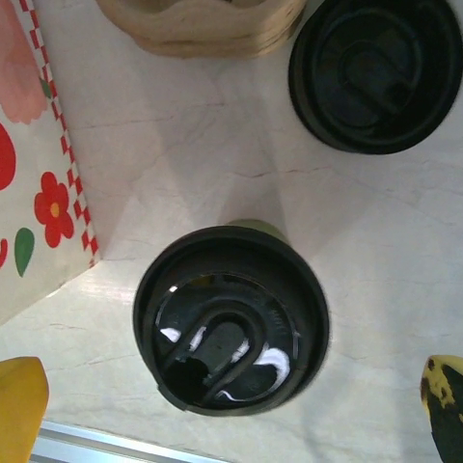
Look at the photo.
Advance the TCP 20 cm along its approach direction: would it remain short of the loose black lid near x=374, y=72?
No
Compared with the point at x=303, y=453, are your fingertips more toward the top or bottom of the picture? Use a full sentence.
The fingertips are nearer the top of the picture than the point at x=303, y=453.
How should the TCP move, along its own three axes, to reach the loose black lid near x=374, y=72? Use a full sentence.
Using the gripper's own axes, the move from the fingertips to the loose black lid near x=374, y=72 is 0.082 m right, 0.060 m up and 0.165 m forward.
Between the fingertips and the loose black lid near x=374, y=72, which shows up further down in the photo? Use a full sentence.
The fingertips are further down in the photo.
